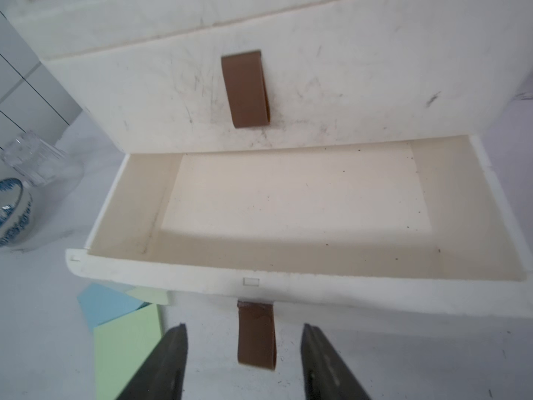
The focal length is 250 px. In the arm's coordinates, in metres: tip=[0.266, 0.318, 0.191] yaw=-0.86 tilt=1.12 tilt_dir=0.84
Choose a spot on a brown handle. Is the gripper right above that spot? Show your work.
Brown handle: at (256, 334)
Going straight down, the gripper lands at: (270, 358)
Offset right in the image ~ -0.006 m
Offset up in the image ~ 0.011 m
Image right, in the arm's axes = (cos(yaw), sin(yaw)) = (cos(-0.86), sin(-0.86)) = (0.652, -0.758)
Image up, in the arm's axes = (-sin(yaw), cos(yaw)) = (0.758, 0.652)
Move = offset right * image right + offset up * image up = -0.006 * (0.652, -0.758) + 0.011 * (0.758, 0.652) = (0.004, 0.012) m
New position = tip + move = (0.266, 0.318) + (0.004, 0.012) = (0.270, 0.330) m
Distance to move = sqrt(0.004**2 + 0.012**2) = 0.013 m
Lined up (within 0.02 m)? 0.013 < 0.02, so yes
